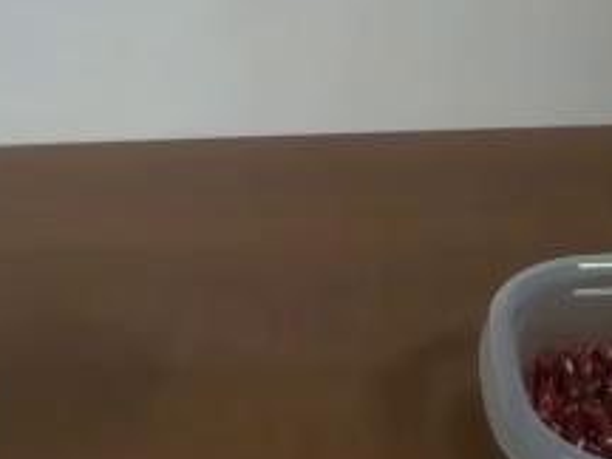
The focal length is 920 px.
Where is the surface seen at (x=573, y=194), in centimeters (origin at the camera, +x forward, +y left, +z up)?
(53.3, -15.0, 2.0)

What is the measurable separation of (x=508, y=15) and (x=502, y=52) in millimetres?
24

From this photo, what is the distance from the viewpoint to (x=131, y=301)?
463 mm

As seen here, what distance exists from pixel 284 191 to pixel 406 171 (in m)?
0.077

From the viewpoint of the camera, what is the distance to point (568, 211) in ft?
1.697

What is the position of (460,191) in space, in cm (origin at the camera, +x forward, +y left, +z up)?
(54.7, -8.9, 2.2)

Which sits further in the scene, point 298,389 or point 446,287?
point 446,287

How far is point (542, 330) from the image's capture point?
0.323 meters

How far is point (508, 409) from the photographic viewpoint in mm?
268

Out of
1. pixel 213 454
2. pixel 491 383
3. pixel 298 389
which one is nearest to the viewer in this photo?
pixel 491 383

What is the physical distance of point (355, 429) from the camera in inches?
14.58

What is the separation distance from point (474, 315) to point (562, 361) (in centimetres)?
11.3

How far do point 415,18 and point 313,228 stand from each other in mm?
163

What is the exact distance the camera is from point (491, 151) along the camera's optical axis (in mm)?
590

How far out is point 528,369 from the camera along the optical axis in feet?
1.035

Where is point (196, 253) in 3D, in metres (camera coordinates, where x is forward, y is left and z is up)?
(0.503, 0.060, -0.013)

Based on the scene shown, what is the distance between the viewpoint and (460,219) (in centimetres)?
51.6

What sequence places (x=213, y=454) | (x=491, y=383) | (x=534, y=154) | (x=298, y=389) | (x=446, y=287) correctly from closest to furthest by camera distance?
(x=491, y=383) → (x=213, y=454) → (x=298, y=389) → (x=446, y=287) → (x=534, y=154)

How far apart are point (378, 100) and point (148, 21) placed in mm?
161

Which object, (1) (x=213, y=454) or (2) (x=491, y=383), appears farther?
(1) (x=213, y=454)

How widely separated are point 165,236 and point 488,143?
0.219 m

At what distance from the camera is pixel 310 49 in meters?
0.602
